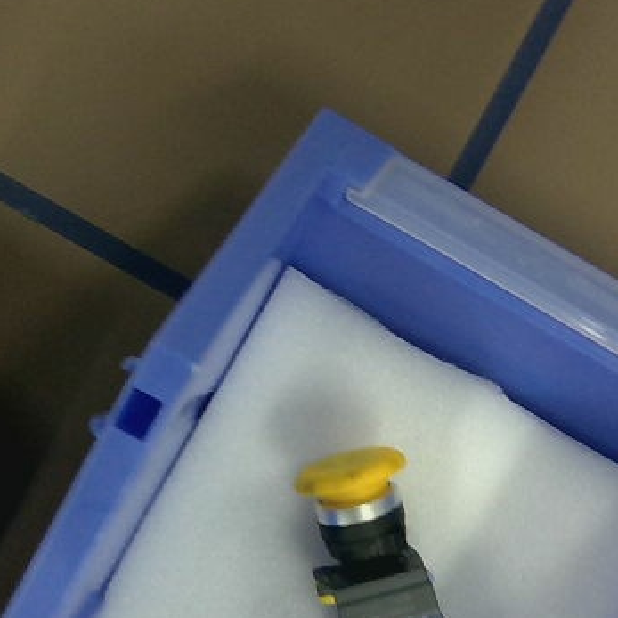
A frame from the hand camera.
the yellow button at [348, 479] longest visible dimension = 38 mm.
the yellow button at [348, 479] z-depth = 287 mm.
